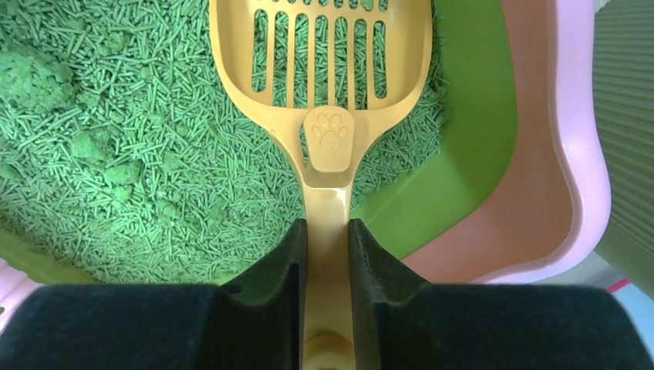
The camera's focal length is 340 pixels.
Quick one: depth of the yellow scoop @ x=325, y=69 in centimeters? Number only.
17.8
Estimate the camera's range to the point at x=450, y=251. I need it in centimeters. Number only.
18.5
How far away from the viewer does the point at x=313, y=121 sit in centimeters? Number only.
13.0
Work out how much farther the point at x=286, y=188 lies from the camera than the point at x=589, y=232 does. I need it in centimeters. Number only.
12.5
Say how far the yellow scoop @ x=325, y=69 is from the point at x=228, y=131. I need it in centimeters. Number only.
7.7
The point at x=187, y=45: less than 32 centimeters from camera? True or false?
True.
